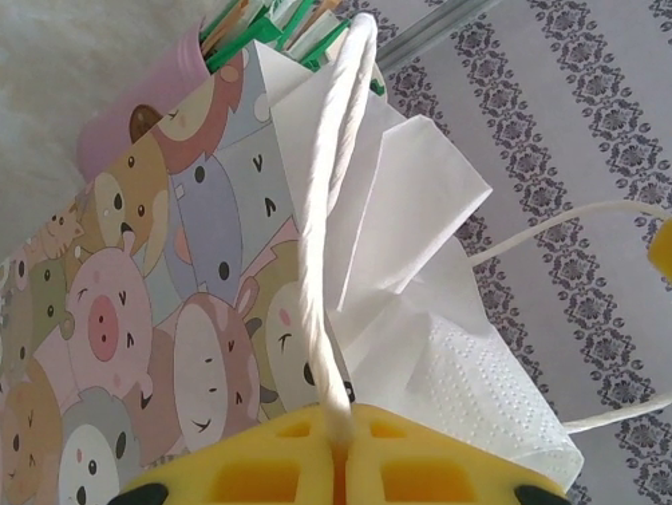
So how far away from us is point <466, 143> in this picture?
~87.8 cm

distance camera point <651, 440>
~69.3 cm

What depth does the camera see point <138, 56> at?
~52.1 cm

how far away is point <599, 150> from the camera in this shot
~75.3 cm

